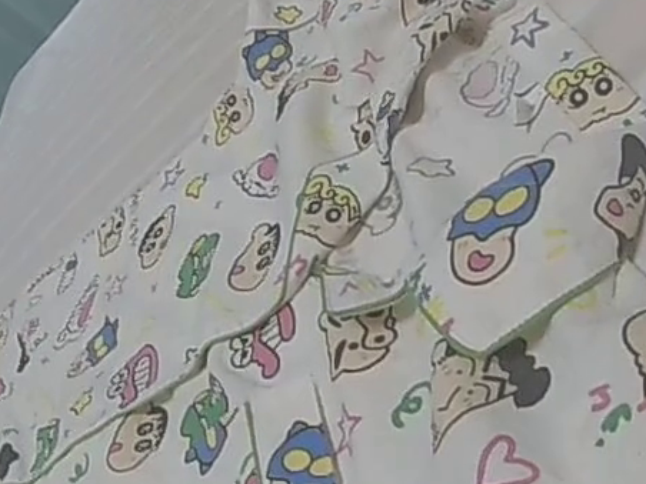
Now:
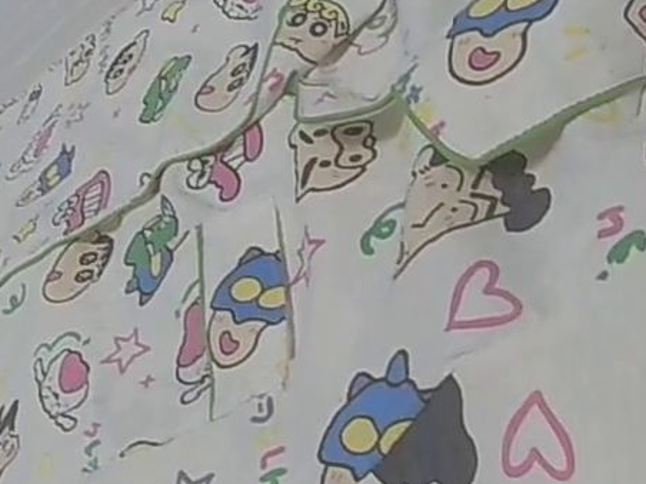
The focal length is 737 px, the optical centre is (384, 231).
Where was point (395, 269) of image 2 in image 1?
[429, 445]
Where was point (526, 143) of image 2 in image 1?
[524, 331]
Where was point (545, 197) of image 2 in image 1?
[545, 376]
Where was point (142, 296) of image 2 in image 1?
[201, 465]
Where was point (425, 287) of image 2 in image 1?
[455, 459]
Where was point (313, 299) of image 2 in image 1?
[358, 468]
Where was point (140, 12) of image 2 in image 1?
[164, 186]
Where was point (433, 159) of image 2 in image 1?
[447, 351]
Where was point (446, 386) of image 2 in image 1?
out of view
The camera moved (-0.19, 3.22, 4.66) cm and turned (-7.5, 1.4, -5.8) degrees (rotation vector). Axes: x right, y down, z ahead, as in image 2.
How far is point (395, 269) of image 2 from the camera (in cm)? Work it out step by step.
In image 1: (429, 445)
Lens distortion: small
Corrected for the turn = (429, 445) rotated by (7.5, -1.4, 5.8) degrees = (394, 346)
Shift in y = 346 - 269 = 77 px
Pixels from centre = 346 - 231 = 115 px
Depth = (focal length * move down - pixels from centre * move ahead) / shift = (737 * 3.22 - 115 * 4.66) / 77 = (2373.14 - 535.9) / 77 = 1837.24 / 77 = 23.9 cm
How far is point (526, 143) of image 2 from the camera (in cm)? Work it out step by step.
In image 1: (524, 331)
Lens distortion: small
Corrected for the turn = (524, 331) rotated by (7.5, -1.4, 5.8) degrees = (498, 246)
Shift in y = 246 - 143 = 103 px
Pixels from centre = 246 - 231 = 15 px
Depth = (focal length * move down - pixels from centre * move ahead) / shift = (737 * 3.22 - 15 * 4.66) / 103 = (2373.14 - 69.9) / 103 = 2303.24 / 103 = 22.4 cm
